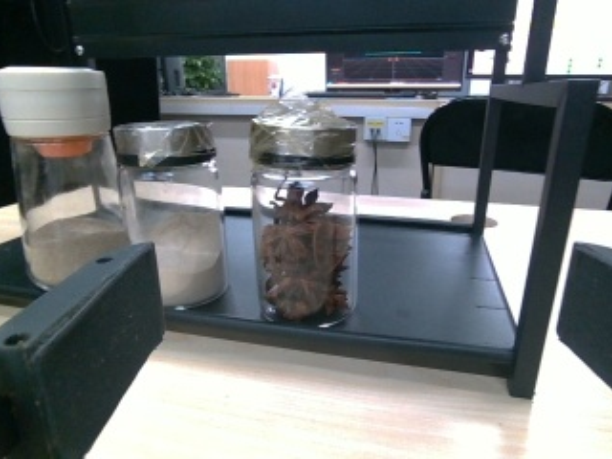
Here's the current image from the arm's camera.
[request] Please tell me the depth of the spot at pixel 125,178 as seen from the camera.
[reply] The depth is 27.2 centimetres.
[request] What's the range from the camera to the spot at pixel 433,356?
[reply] Estimated at 23.2 centimetres.
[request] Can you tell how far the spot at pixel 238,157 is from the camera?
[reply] The camera is 209.3 centimetres from the spot at pixel 238,157.
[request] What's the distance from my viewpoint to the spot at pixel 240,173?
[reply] That's 211.1 centimetres.
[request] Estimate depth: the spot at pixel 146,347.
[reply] I'd say 8.8 centimetres.
